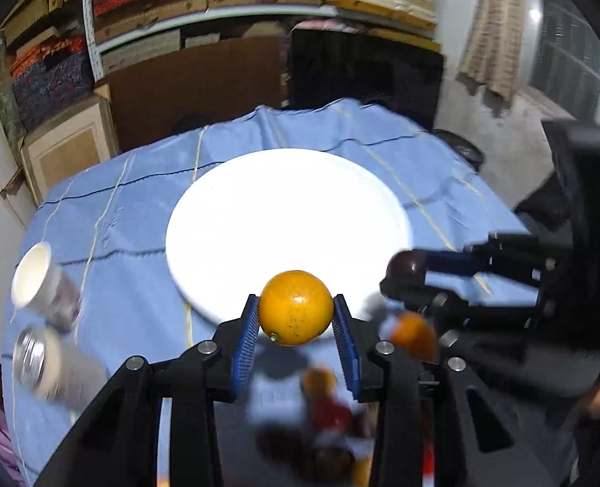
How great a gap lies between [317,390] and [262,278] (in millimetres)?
117

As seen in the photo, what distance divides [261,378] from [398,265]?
139 millimetres

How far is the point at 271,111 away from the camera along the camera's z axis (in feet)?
1.532

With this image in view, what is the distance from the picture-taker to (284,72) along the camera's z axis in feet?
3.183

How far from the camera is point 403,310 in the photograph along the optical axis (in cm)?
22.1

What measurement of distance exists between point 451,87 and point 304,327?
5.795ft

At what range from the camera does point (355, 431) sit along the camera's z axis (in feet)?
0.464

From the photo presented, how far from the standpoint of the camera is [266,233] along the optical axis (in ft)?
0.887

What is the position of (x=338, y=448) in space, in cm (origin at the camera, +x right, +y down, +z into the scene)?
(2.9, 15.0, 13.0)

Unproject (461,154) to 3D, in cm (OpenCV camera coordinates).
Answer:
(90.7, -49.6, 108.6)

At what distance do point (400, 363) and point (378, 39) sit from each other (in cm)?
134.6

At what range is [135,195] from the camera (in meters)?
0.316

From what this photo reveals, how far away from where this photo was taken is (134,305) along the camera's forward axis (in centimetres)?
20.7

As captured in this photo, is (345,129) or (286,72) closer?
(345,129)

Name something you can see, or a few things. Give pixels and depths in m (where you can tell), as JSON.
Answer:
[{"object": "white cup", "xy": [40, 278]}, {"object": "yellow-orange fruit", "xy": [295, 307], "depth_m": 0.102}, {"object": "blue tablecloth", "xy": [119, 217], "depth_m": 0.286}, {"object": "white plate", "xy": [286, 217], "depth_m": 0.286}, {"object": "tin can", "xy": [40, 361]}]

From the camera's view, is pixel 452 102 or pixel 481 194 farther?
pixel 452 102

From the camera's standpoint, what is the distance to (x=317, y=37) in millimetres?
801

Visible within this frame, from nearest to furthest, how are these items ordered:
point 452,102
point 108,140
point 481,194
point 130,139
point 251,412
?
point 251,412 → point 481,194 → point 108,140 → point 130,139 → point 452,102
